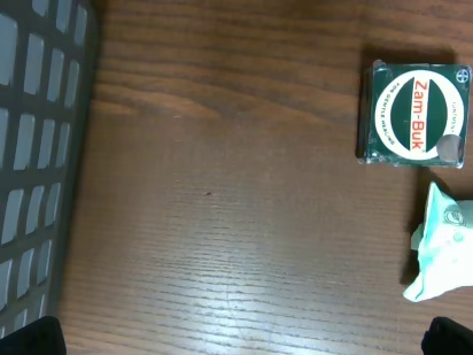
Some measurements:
<question>If I'm looking through this camera, how far away is the green Zam-Buk tin? (Unit: cm) Use a full sentence.</question>
<answer>Relative to the camera, the green Zam-Buk tin sits at a depth of 23.3 cm.</answer>
<question>Would you mind estimating how wide the green Zam-Buk tin is? (Unit: cm) Use a full sentence.</question>
<answer>The green Zam-Buk tin has a width of 6.4 cm.</answer>
